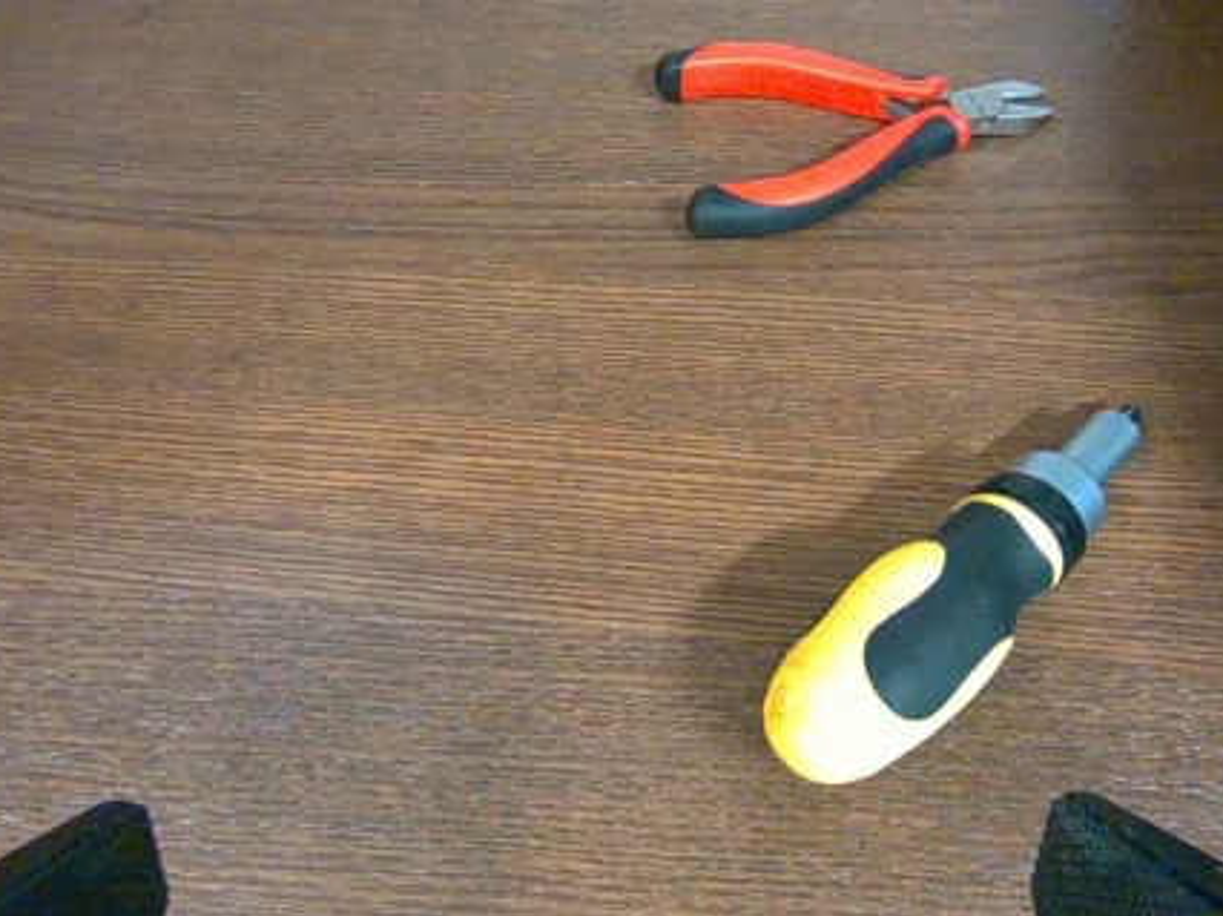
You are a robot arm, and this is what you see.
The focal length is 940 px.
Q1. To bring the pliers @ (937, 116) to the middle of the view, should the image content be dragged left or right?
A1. left

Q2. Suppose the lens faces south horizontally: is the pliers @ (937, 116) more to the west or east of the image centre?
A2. west

